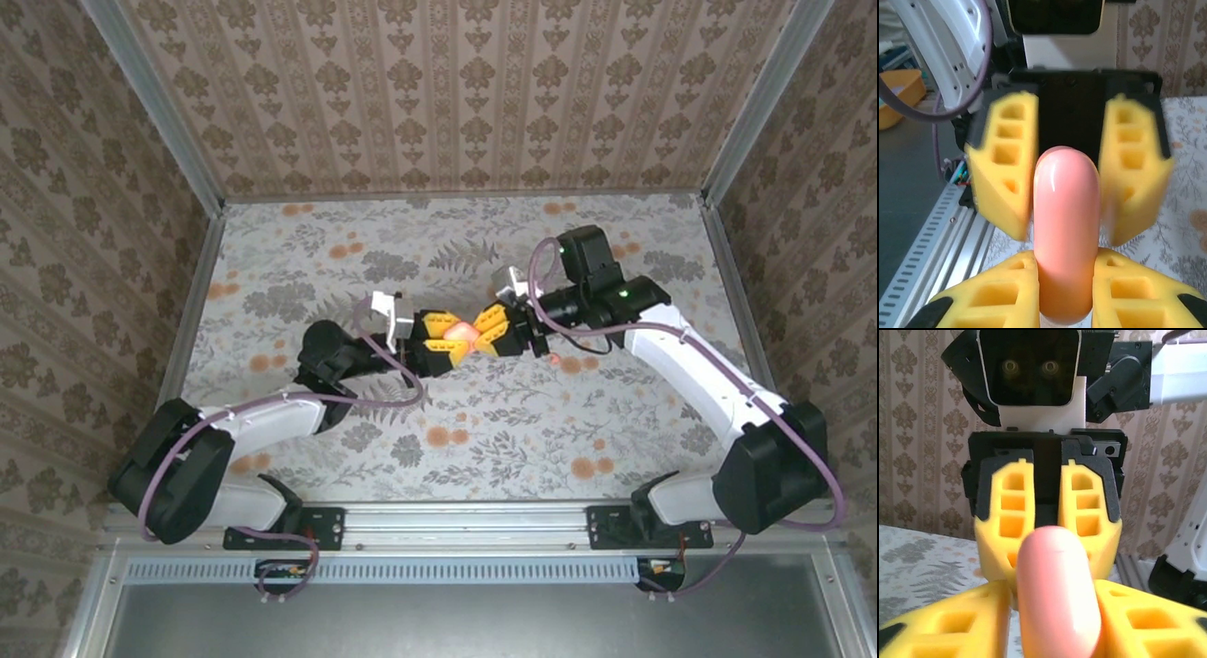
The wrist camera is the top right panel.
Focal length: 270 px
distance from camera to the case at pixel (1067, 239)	8 cm.
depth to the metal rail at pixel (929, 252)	43 cm.
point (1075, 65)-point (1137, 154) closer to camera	Point (1137, 154).
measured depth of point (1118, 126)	11 cm.
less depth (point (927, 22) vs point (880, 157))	Point (927, 22).
